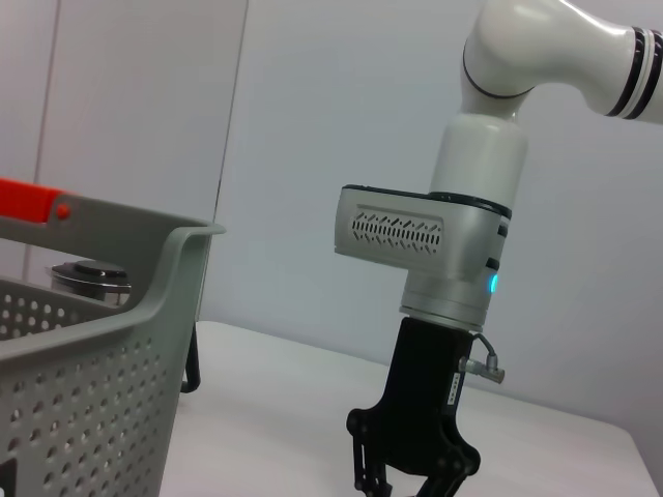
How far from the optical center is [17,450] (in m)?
0.216

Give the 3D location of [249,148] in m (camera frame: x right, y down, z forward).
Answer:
(-0.112, -0.153, 0.931)

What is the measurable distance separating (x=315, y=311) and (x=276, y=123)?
278 mm

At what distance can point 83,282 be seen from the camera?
52.7 centimetres

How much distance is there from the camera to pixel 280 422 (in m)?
0.596

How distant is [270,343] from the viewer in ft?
2.853

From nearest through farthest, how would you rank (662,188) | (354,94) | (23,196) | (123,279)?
(23,196) < (123,279) < (662,188) < (354,94)

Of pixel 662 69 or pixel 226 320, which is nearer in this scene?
pixel 662 69

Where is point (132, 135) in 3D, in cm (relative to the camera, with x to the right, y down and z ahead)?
(-21.7, -13.2, 71.5)

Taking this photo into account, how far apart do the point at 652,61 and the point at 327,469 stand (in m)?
0.385

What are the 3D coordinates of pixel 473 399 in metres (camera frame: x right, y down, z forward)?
(0.183, 0.181, 0.781)

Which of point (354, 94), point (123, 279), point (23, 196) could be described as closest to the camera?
point (23, 196)

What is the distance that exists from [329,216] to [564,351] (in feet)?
1.166

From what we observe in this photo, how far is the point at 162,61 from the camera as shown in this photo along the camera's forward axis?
74.5 cm

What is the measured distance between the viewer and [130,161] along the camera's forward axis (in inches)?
28.35

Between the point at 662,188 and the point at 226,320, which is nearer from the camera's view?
the point at 662,188

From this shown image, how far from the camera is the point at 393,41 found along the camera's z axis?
2.816 feet

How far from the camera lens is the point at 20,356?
7.78 inches

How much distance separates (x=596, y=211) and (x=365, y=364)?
351mm

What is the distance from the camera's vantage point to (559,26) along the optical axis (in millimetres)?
423

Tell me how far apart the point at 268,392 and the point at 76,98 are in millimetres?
353

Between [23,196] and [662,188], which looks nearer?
[23,196]

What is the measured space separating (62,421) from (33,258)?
400 mm
